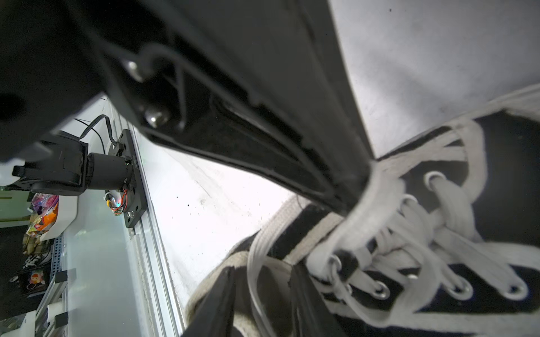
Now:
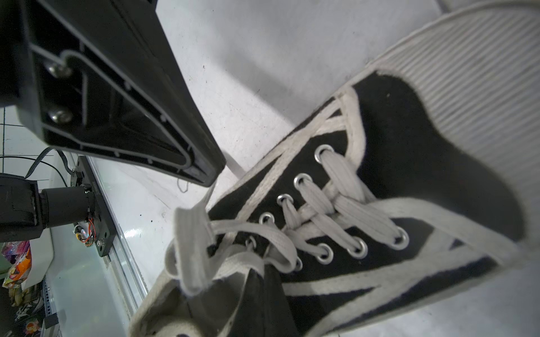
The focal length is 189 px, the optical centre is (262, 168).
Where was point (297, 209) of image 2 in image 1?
[391, 233]
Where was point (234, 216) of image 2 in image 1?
[318, 222]
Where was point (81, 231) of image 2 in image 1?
[111, 199]
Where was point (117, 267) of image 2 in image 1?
[141, 241]
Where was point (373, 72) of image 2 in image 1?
[500, 110]
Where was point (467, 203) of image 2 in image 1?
out of view
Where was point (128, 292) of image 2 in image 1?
[148, 268]
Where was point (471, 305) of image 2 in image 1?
out of view
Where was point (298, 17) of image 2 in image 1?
[393, 41]
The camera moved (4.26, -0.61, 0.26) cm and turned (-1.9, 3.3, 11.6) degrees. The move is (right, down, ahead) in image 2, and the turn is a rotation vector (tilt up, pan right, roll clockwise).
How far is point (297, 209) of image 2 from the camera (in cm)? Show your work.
Match in image 1: (391, 233)
Lens distortion: small
With the camera's turn undone = (391, 233) rotated by (1.9, -3.3, -11.6) degrees = (384, 199)
Shift in x = 384 − 297 = 87 px
Pixels from centre = 384 − 262 = 122 px
Depth = (focal length × move right − pixels from centre × move ahead) ÷ shift = (189 × 4.26 − 122 × 0.26) ÷ 87 = (805.14 − 31.72) ÷ 87 = 773.42 ÷ 87 = 8.9 cm
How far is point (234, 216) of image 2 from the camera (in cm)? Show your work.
Match in image 1: (318, 222)
Lens distortion: small
With the camera's turn undone = (318, 222) rotated by (1.9, -3.3, -11.6) degrees = (315, 204)
Shift in x = 315 − 234 = 81 px
Pixels from centre = 315 − 262 = 53 px
Depth = (focal length × move right − pixels from centre × move ahead) ÷ shift = (189 × 4.26 − 53 × 0.26) ÷ 81 = (805.14 − 13.78) ÷ 81 = 791.36 ÷ 81 = 9.8 cm
